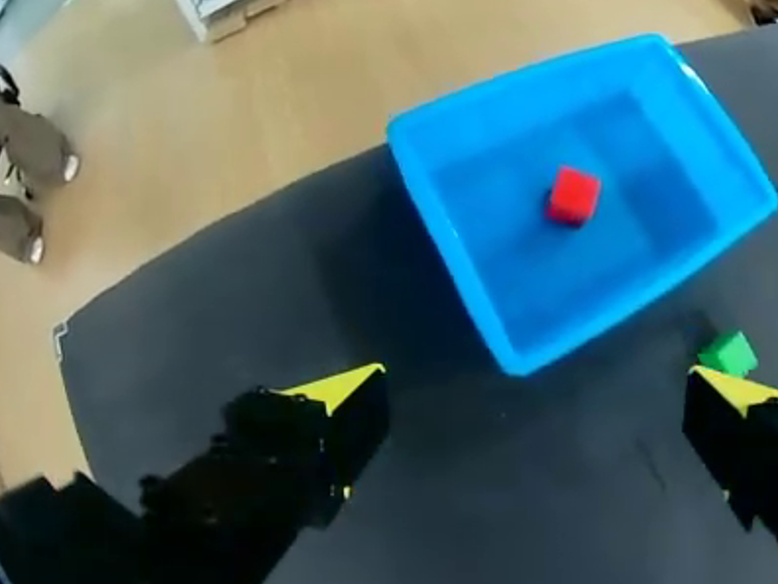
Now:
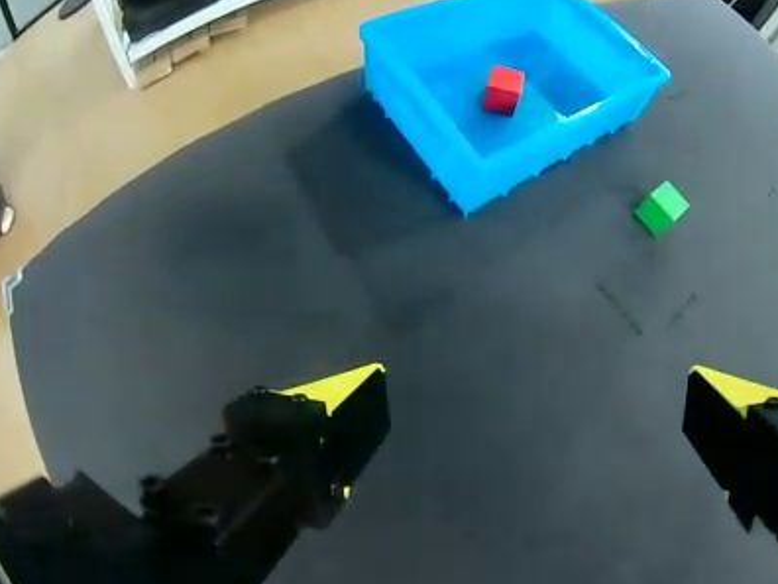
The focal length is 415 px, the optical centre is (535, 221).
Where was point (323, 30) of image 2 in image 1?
out of view
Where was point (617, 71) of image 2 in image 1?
[716, 172]
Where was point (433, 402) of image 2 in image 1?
[449, 532]
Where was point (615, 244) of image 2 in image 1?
[665, 397]
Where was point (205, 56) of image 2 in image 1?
[281, 11]
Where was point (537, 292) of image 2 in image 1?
[568, 447]
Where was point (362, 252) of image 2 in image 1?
[393, 388]
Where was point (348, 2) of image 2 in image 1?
out of view
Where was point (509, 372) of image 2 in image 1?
[524, 518]
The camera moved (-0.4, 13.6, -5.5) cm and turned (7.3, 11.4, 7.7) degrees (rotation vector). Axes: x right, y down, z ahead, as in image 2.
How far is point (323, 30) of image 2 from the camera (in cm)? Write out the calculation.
Same point in image 1: out of view, so can't triangulate
Estimated depth ≈ 130.7 cm
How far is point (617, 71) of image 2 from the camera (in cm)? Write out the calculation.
Same point in image 1: (716, 172)
Lens distortion: too large to triangulate
Estimated depth ≈ 38.8 cm
